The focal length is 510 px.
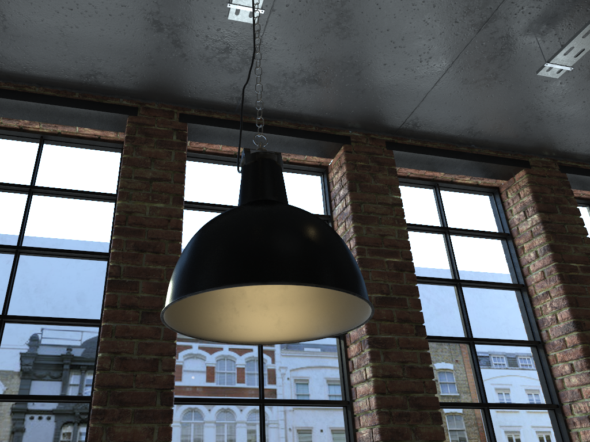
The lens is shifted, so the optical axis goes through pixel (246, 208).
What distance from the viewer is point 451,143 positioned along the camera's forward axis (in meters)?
3.12

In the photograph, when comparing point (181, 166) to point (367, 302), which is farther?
point (181, 166)

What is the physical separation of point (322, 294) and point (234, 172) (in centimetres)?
162

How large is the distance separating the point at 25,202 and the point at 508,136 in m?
2.79

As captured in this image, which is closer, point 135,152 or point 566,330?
point 135,152

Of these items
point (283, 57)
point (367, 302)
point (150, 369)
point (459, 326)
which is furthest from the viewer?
point (459, 326)

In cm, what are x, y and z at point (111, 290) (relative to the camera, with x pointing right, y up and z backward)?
(-59, -36, -221)

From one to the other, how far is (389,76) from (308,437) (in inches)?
71.7

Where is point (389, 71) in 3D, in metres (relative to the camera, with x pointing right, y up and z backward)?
(0.72, 0.69, -2.57)

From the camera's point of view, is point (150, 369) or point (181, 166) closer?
point (150, 369)

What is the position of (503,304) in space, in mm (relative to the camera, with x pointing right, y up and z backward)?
(1522, -575, -3010)

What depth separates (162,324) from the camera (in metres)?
2.19

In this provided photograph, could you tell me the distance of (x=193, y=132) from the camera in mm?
2797

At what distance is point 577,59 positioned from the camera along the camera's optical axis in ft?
7.63

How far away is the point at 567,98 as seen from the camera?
2778 millimetres

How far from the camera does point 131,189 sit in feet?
8.08

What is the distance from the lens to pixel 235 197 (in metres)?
2.92

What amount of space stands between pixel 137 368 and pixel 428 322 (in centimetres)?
165

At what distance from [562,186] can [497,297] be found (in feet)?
2.78

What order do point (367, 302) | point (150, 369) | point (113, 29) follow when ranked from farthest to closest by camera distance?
point (113, 29) > point (150, 369) > point (367, 302)

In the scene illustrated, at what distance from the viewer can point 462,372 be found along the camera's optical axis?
2.74 m

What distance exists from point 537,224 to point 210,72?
213 centimetres

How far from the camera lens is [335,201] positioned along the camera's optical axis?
297 cm
